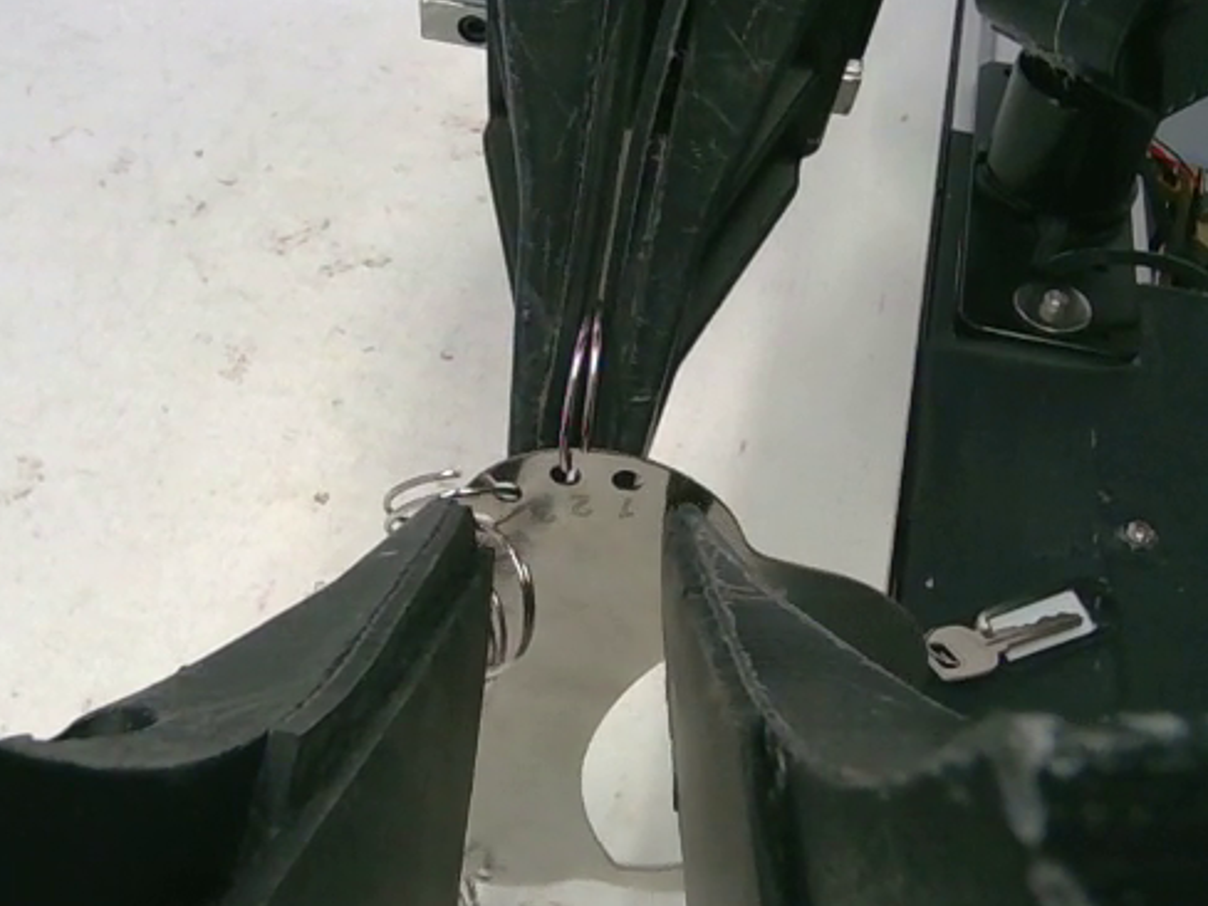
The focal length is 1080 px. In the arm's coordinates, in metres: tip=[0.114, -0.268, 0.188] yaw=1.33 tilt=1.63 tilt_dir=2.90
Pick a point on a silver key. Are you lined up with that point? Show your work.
Silver key: pixel (969, 652)
Going straight down, the gripper lands at: (566, 550)
Offset right in the image: about 0.120 m
Offset up in the image: about 0.079 m (as if seen from straight overhead; perspective puts the point's pixel below the landing spot)
Image right, in the arm's axes = (cos(yaw), sin(yaw)) = (cos(1.33), sin(1.33)) = (0.238, 0.971)
Image up, in the arm's axes = (-sin(yaw), cos(yaw)) = (-0.971, 0.238)
Move = offset right * image right + offset up * image up = 0.120 * (0.238, 0.971) + 0.079 * (-0.971, 0.238) = (-0.048, 0.135) m
New position = tip + move = (0.114, -0.268) + (-0.048, 0.135) = (0.066, -0.133) m
Length of the move = sqrt((-0.048)^2 + 0.135^2) = 0.143 m
Lined up (within 0.02 m)? 0.143 >= 0.02, so no
